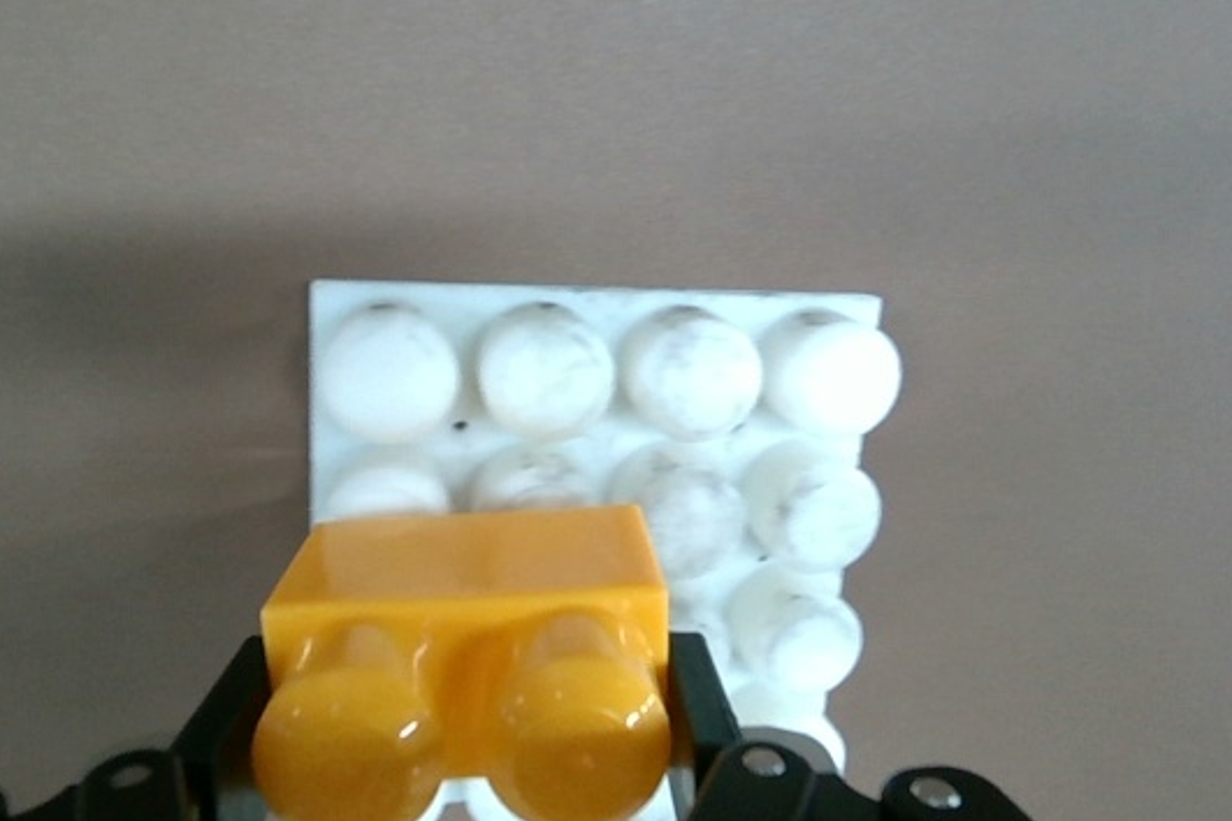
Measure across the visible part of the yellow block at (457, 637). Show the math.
True size ≈ 4.5 cm
Edge pixels: (453, 515), (463, 777)
Size in pixels = sqrt((463 - 453)^2 + (777 - 515)^2) = 262 px
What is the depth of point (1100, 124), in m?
0.212
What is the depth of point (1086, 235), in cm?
21.8
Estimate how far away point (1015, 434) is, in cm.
22.7
